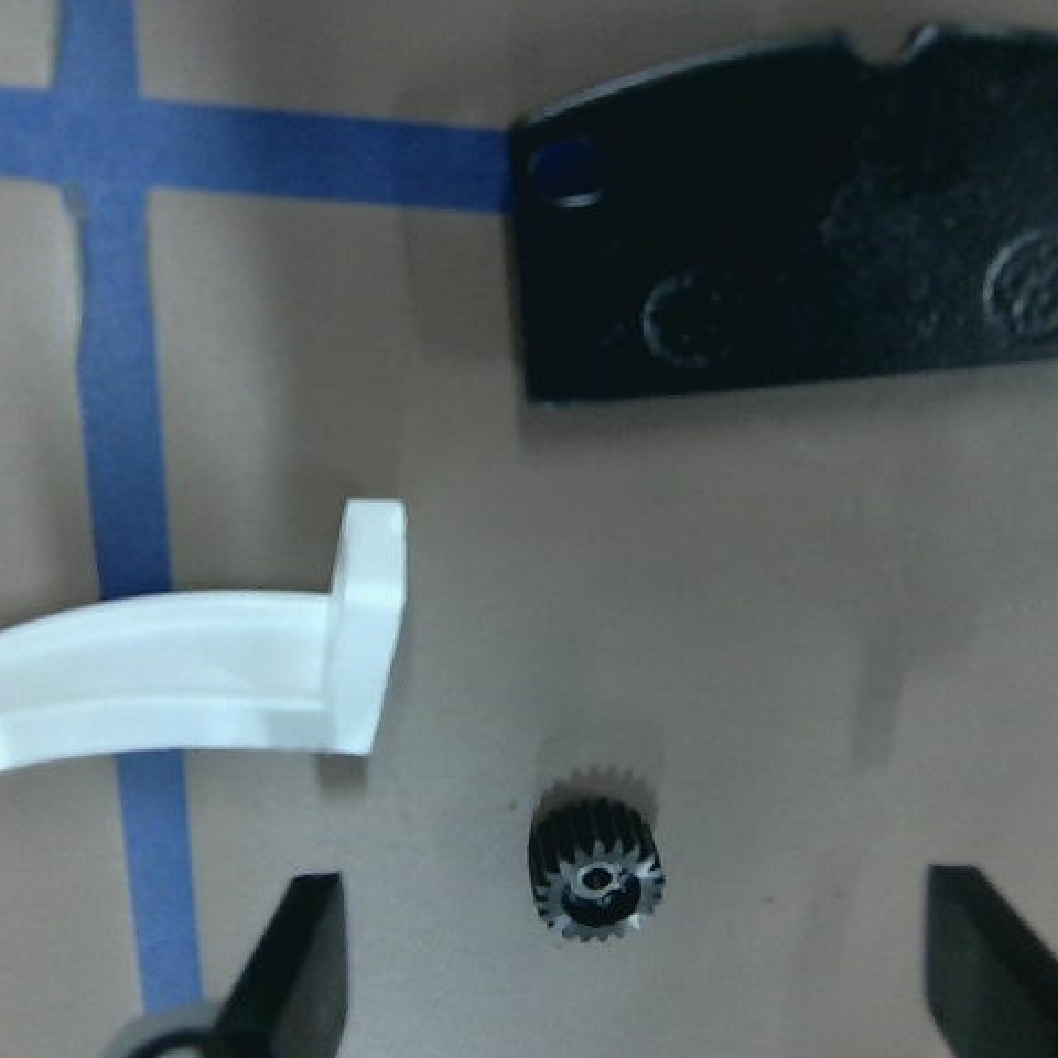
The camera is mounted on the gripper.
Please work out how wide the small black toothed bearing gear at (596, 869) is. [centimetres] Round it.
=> 2
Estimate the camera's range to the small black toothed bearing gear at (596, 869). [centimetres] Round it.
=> 17
